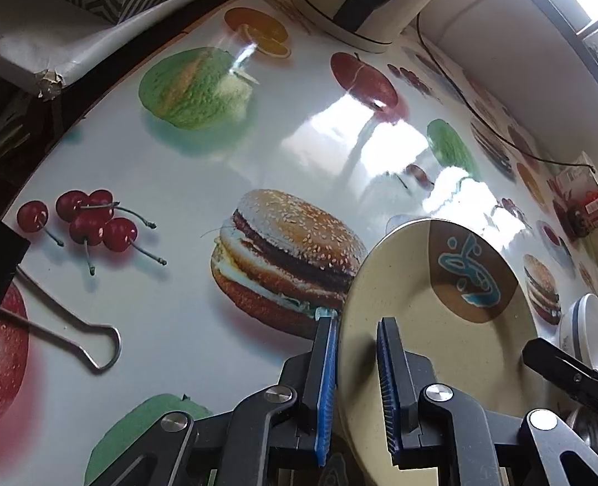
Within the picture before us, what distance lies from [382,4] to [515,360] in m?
0.337

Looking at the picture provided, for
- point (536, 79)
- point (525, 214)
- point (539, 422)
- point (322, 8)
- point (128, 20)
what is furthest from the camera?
point (536, 79)

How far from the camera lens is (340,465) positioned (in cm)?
13.6

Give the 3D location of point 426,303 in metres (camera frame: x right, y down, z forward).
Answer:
(0.060, 0.030, 0.153)

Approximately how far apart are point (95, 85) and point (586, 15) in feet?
2.468

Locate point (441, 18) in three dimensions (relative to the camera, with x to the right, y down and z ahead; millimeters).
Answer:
(233, -399, 464)

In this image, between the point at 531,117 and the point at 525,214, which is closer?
the point at 525,214

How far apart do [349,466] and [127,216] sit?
0.163 metres

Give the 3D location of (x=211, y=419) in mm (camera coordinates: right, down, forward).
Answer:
(-23, 44, 76)

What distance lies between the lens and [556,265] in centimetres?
36.3

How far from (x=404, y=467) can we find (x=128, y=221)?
0.518 ft

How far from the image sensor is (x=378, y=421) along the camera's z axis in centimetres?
10.7

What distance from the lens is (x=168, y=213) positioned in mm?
170

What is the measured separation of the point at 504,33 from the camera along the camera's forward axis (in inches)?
17.36

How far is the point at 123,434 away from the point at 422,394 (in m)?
0.125

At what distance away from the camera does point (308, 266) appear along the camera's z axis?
0.195 meters

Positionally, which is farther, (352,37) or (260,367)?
(352,37)

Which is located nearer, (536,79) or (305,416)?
(305,416)

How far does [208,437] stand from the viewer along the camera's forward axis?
69 millimetres

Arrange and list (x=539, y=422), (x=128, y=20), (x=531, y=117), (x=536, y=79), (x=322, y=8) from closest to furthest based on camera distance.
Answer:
(x=539, y=422), (x=128, y=20), (x=322, y=8), (x=536, y=79), (x=531, y=117)

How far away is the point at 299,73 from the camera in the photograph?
268mm

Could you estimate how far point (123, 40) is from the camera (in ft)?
0.705

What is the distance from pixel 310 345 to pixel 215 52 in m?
0.222
